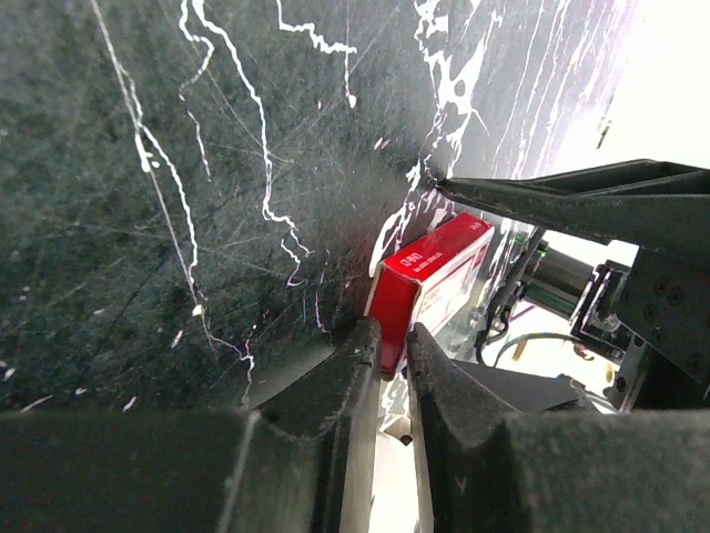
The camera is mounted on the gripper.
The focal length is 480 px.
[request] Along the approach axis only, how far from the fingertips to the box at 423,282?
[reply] 0.5cm
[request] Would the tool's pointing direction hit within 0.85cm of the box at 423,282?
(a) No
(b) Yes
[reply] a
